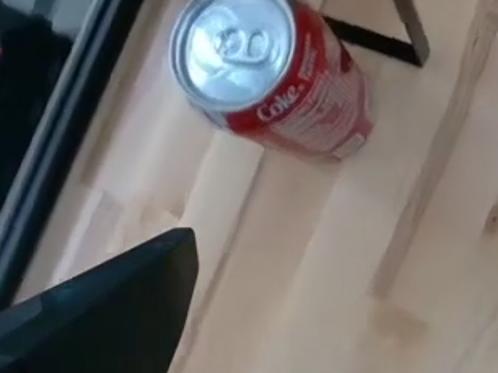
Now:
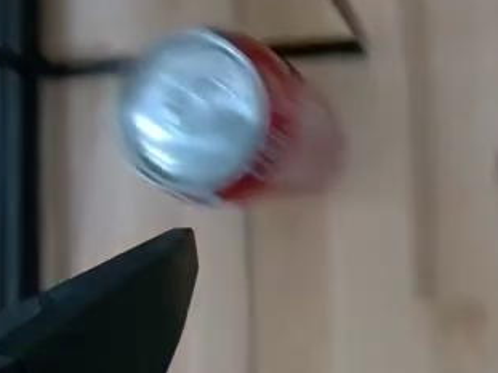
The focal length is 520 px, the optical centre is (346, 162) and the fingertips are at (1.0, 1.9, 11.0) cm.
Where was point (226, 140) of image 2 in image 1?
[251, 78]
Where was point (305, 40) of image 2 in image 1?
[368, 30]
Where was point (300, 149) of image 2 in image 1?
[310, 113]
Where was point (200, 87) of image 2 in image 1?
[249, 28]
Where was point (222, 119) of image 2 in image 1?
[254, 60]
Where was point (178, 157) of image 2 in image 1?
[207, 76]
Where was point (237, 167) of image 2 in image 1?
[248, 103]
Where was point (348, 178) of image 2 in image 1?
[360, 164]
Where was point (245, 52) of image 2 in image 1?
[296, 15]
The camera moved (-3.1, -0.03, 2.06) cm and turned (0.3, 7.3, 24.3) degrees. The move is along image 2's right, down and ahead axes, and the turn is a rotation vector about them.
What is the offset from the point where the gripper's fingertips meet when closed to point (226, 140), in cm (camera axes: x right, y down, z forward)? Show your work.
In image 1: (251, 78)
Lens distortion: small
Without the rotation = (251, 78) rotated by (-0.3, -7.3, -24.3) degrees = (156, 140)
Shift in x = 156 - 226 = -70 px
Pixels from centre = 156 - 346 = -190 px
Depth = (focal length × move right - pixels from centre × move ahead) / shift = (520 × (-3.1) - (-190) × 2.06) / (-70) = (-1612 - (-391.4)) / (-70) = -1220.6 / (-70) = 17.4 cm
Right of the camera = (x - centre x) × depth / focal length = (226 - 346) × 17.4 / 520 = -4.0 cm
Down from the camera = (y - centre y) × depth / focal length = (140 - 162) × 17.4 / 520 = -0.7 cm
Offset = (right, down, depth) - fingertips = (-4.0, -0.7, 17.4) - (1.0, 1.9, 11.0) = (-5.0, -2.6, 6.4) cm
Is that point where the fingertips would close? no
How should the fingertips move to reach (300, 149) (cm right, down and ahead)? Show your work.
In image 1: (310, 113)
Lens distortion: small
Without the rotation = (310, 113) rotated by (-0.3, -7.3, -24.3) degrees = (228, 148)
Shift in x = 228 - 300 = -72 px
Pixels from centre = 228 - 346 = -118 px
Depth = (focal length × move right - pixels from centre × move ahead) / shift = (520 × (-3.1) - (-118) × 2.06) / (-72) = (-1612 - (-243.08)) / (-72) = -1368.92 / (-72) = 19.0 cm
Right of the camera = (x - centre x) × depth / focal length = (300 - 346) × 19.0 / 520 = -1.7 cm
Down from the camera = (y - centre y) × depth / focal length = (149 - 162) × 19.0 / 520 = -0.5 cm
Offset = (right, down, depth) - fingertips = (-1.7, -0.5, 19.0) - (1.0, 1.9, 11.0) = (-2.7, -2.4, 8.0) cm
Is that point where the fingertips would close? no
